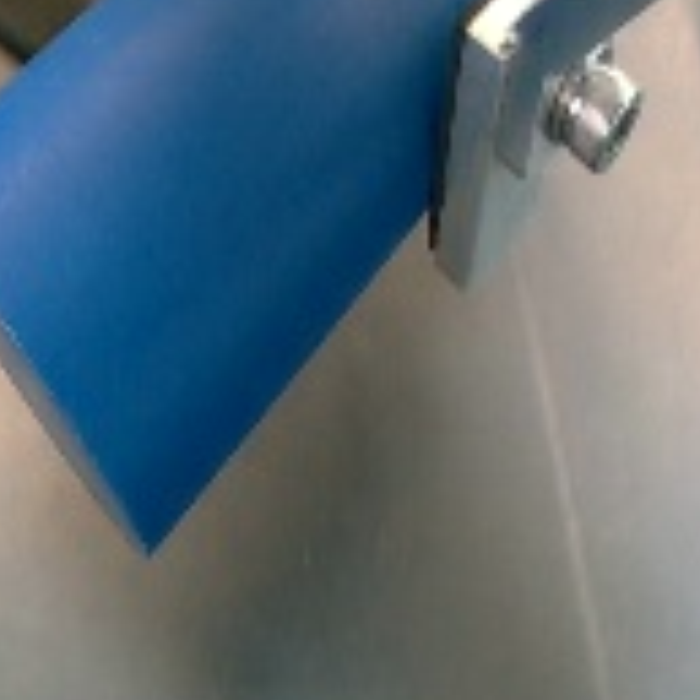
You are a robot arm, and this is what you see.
how far away is the point at 377,350 from the camera in this shot
A) 337 millimetres B) 181 millimetres C) 627 millimetres
B) 181 millimetres

With the point at 556,632 as zero, what's the depth of the point at 643,122?
A) 30 millimetres B) 50 millimetres C) 18 millimetres
B) 50 millimetres

Give me the depth of the point at 398,187.
A) 137 millimetres B) 89 millimetres C) 210 millimetres D) 58 millimetres
A) 137 millimetres

For this image, determine the depth of the point at 51,84.
A) 76 millimetres B) 120 millimetres
B) 120 millimetres

Work out how far the point at 149,317 is from the camera's viewpoint.
A) 165 millimetres B) 114 millimetres C) 54 millimetres D) 78 millimetres
B) 114 millimetres

Camera-to-point at 241,561 range?
A) 162 millimetres B) 975 millimetres C) 295 millimetres D) 536 millimetres
A) 162 millimetres

